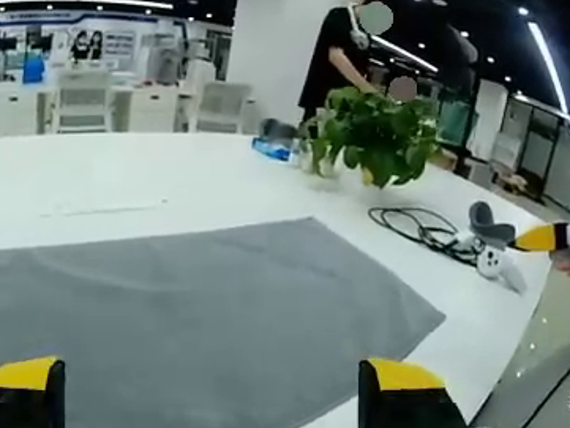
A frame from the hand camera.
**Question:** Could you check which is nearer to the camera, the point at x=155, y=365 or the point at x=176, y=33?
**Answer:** The point at x=155, y=365.

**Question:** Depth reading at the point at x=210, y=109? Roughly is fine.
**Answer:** 281 centimetres.

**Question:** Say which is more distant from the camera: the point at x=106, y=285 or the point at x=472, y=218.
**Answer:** The point at x=472, y=218.

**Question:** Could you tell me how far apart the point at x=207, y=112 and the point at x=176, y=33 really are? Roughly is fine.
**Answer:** 424 centimetres.

